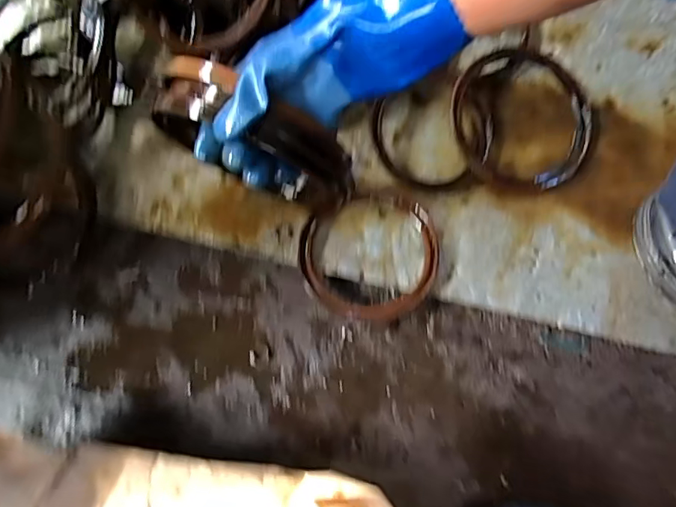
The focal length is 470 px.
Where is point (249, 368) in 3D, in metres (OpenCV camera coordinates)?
(-0.102, 0.133, 0.551)

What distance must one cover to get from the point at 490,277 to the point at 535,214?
0.349ft

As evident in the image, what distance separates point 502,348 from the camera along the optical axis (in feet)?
1.769

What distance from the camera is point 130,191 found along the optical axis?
0.587 meters

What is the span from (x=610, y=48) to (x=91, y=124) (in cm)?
68.2

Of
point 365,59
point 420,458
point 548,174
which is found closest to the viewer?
point 365,59

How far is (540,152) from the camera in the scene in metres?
0.583

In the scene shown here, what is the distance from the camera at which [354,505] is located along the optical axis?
15.06 inches

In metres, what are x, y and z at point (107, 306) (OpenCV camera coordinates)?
(-0.272, 0.062, 0.576)

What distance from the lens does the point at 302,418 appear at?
53.4cm

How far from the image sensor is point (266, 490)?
0.440 meters

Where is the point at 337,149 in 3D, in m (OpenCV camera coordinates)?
(0.000, -0.095, 0.428)

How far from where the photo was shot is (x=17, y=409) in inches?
21.87

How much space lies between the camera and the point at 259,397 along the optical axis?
54.1cm

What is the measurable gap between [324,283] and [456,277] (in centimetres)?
15.4

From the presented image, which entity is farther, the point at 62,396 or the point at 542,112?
the point at 542,112

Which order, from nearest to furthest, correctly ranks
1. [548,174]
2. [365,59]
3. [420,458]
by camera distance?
[365,59]
[420,458]
[548,174]

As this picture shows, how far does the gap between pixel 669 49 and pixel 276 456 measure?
0.734 meters

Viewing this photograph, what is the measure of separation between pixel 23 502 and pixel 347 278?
14.31 inches

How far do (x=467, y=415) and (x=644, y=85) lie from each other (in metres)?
0.501

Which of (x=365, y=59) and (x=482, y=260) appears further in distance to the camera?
(x=482, y=260)

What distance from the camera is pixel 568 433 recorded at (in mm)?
514

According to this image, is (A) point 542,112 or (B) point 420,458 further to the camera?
(A) point 542,112
